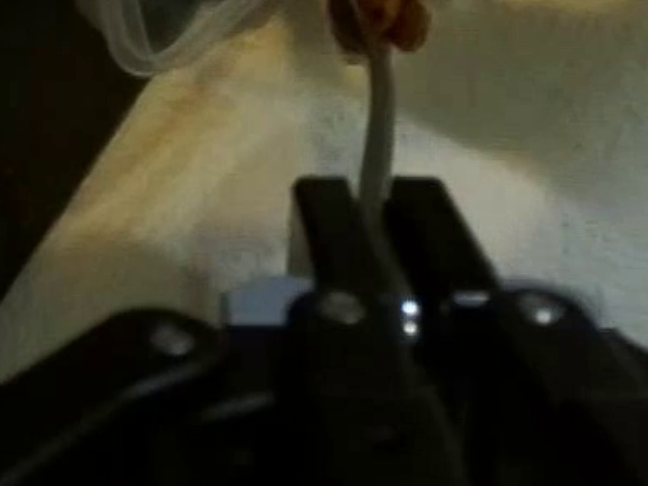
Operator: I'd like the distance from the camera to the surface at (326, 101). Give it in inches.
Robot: Approximately 14.2 inches
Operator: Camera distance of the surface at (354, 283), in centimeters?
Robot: Approximately 13.8 centimeters
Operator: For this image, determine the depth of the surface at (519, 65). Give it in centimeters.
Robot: Approximately 35.6 centimeters
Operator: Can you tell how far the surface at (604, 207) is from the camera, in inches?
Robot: Approximately 13.0 inches
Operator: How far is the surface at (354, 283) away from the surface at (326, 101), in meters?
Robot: Approximately 0.227 meters
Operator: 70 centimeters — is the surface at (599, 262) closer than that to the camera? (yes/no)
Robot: Yes
